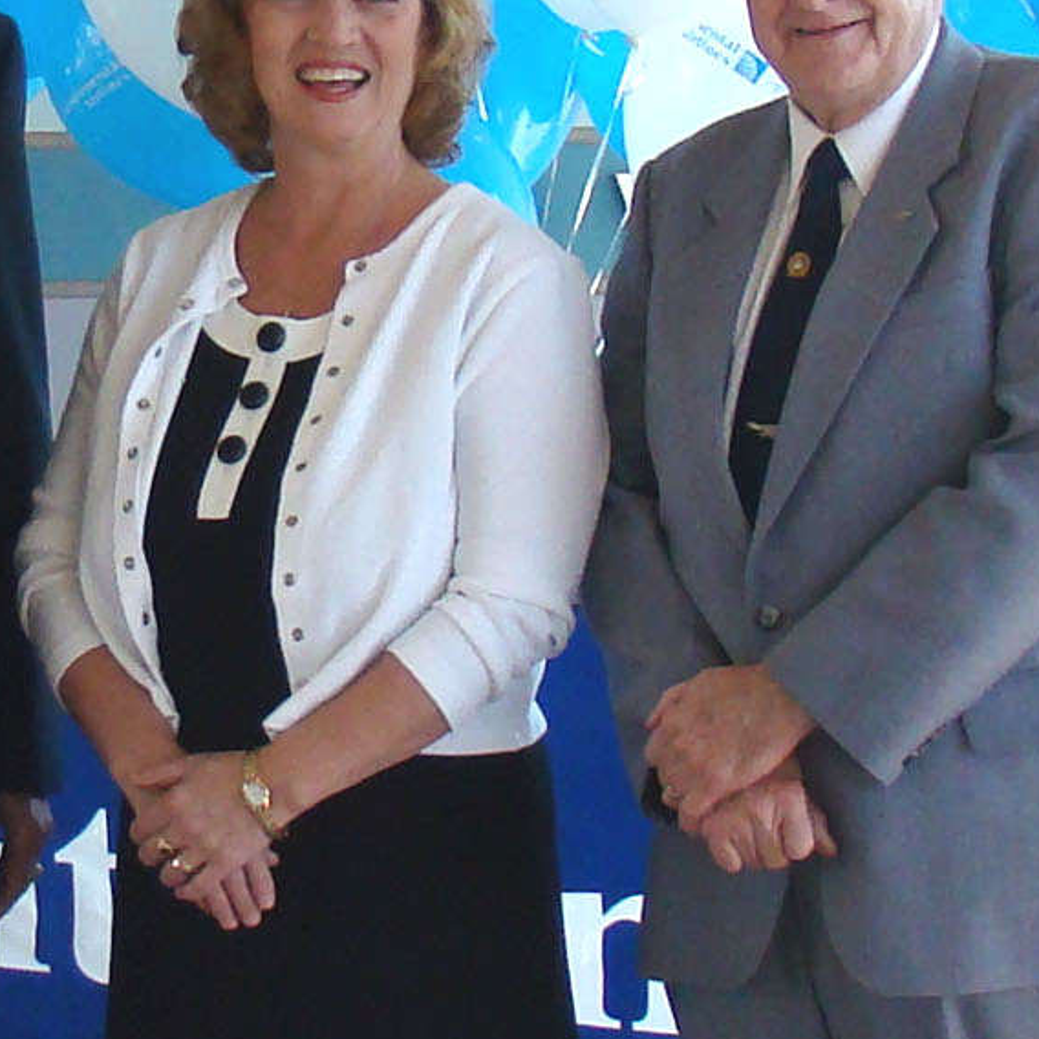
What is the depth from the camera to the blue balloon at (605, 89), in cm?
347.3
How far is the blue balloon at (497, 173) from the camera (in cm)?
298.2
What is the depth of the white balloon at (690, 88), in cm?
310.2
